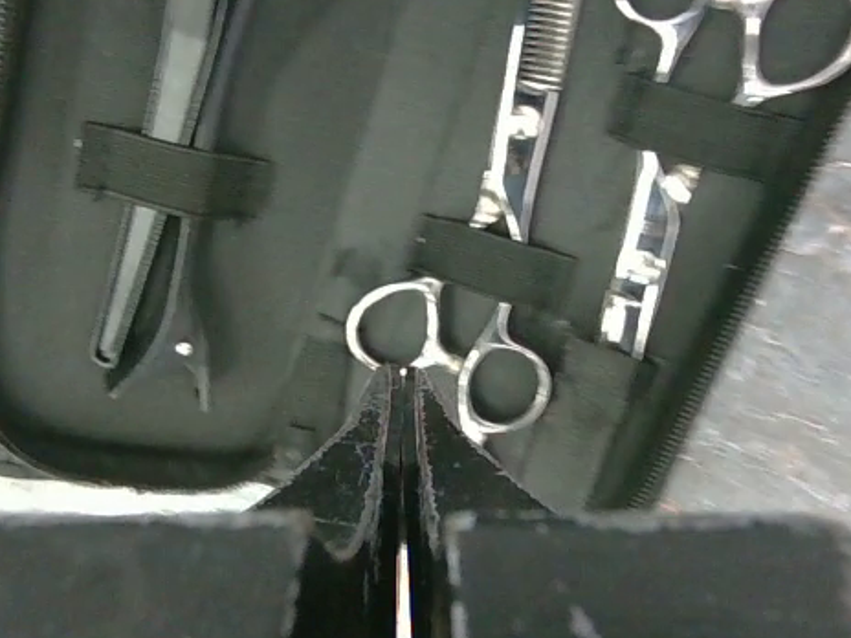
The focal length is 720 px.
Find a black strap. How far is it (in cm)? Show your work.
Location: (175, 178)
Edge pixels: (79, 155), (265, 197)
Size in pixels = √((265 - 79)² + (197 - 155)²) = 191 px
True size ≈ 5.2 cm
Depth = focal length · true size / size in pixels = 720 · 5.2 / 191 = 19.6 cm
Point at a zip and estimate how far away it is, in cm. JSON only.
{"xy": [661, 457], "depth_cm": 19.0}
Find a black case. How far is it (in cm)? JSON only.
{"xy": [387, 4], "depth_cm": 18.6}
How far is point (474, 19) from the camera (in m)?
0.18
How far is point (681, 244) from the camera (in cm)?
18.2
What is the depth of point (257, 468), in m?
0.22
